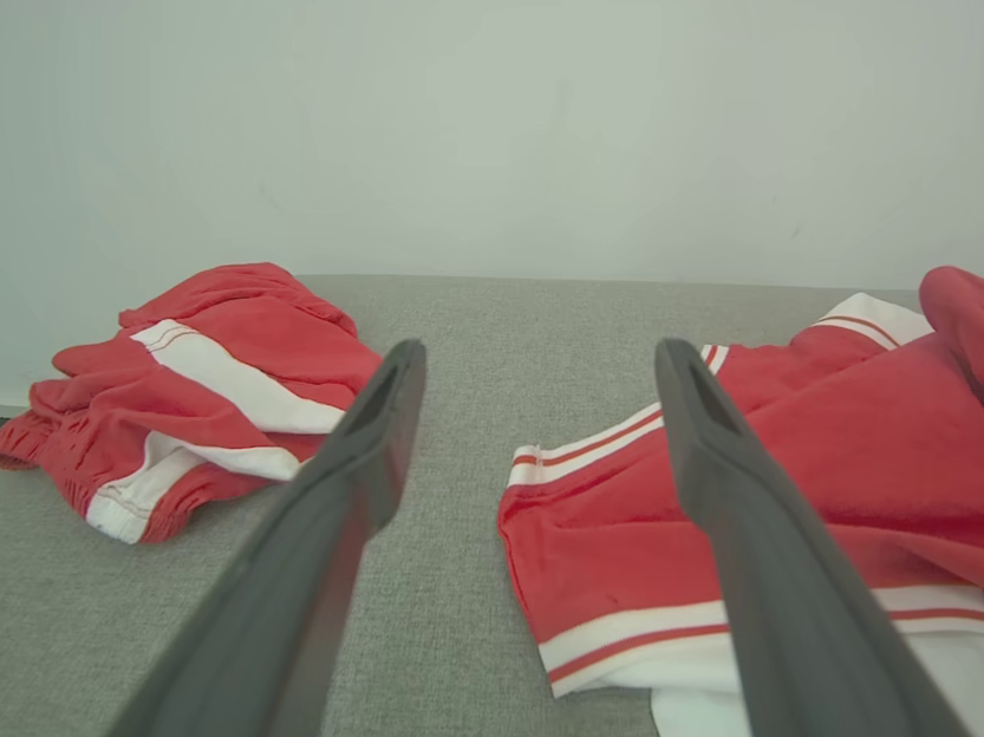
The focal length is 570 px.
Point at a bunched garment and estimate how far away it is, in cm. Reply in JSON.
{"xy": [203, 387], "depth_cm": 24.2}
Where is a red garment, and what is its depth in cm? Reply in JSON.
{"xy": [865, 457], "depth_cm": 24.5}
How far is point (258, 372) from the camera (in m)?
0.288
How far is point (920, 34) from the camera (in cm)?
53.4
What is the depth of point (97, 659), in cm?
19.3
